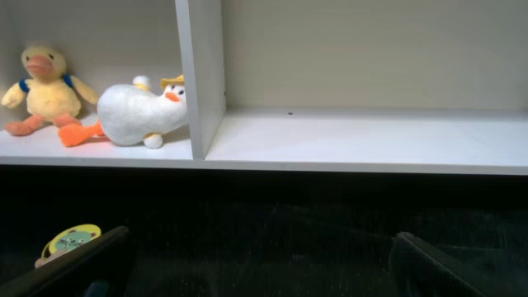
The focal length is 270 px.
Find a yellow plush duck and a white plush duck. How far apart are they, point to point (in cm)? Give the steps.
Yellow plush duck: at (54, 103), depth ≈ 38.1 cm
White plush duck: at (140, 115), depth ≈ 31.5 cm
Offset in the image plane ≈ 15.6 cm
Depth offset = 38.1 - 31.5 = 6.6 cm
Total distance = √(offset in the image plane² + depth offset²) = √(15.6² + 6.6²) = 16.9 cm
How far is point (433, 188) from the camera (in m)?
0.407
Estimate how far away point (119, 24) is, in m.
0.395
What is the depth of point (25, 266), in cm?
29.4
